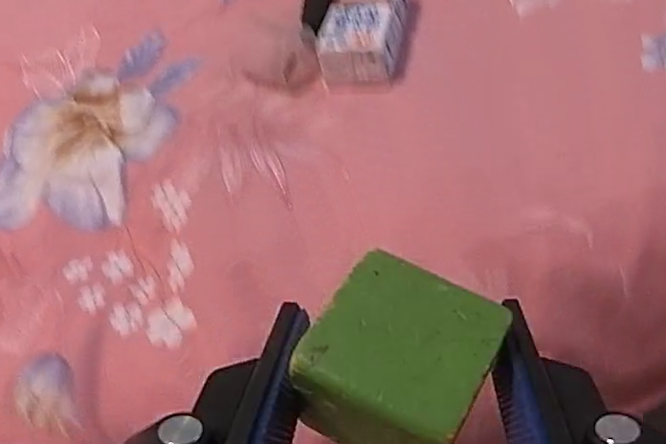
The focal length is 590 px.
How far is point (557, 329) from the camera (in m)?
0.32
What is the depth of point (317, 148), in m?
0.39
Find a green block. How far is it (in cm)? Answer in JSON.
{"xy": [395, 362], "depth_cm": 9.3}
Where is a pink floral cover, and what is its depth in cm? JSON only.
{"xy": [655, 121], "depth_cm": 36.0}
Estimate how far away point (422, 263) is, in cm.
32.2
